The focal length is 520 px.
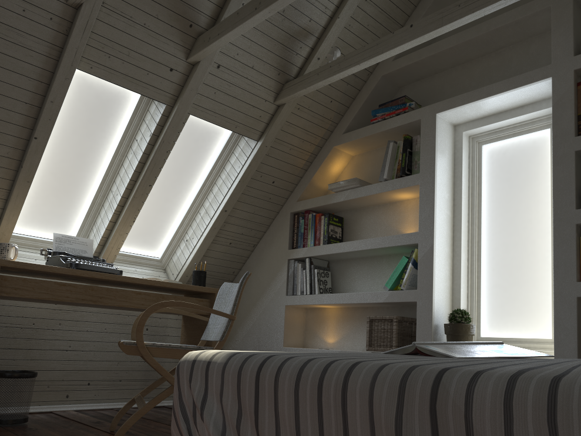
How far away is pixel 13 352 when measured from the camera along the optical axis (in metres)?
2.90

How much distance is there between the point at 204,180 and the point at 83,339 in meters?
1.29

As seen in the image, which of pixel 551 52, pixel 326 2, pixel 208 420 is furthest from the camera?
pixel 326 2

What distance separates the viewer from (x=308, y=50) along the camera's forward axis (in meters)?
3.05

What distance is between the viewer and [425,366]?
0.65m

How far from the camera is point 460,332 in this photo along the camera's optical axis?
101 inches

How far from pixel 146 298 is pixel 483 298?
6.34 feet

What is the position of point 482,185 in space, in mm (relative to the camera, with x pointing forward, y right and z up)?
(2995, 1093, 181)

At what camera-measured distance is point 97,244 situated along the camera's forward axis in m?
3.18

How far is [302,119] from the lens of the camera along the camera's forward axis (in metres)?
3.33

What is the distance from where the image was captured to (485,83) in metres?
3.00

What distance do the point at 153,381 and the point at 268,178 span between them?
160 centimetres

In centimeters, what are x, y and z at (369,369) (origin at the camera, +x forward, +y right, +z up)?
(68, 11, -20)

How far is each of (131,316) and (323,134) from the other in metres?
1.76

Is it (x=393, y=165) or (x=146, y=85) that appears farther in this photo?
(x=393, y=165)

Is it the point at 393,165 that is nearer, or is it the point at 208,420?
the point at 208,420

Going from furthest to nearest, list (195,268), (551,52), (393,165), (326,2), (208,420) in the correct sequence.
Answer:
(195,268)
(393,165)
(326,2)
(551,52)
(208,420)

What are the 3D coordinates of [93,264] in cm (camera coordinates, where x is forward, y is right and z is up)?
(291, -112, -26)

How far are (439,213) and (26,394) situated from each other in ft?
7.72

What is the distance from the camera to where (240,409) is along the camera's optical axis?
2.69 ft

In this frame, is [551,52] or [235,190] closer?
[551,52]

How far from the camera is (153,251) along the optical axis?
376 centimetres

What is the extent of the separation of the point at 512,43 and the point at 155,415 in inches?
115
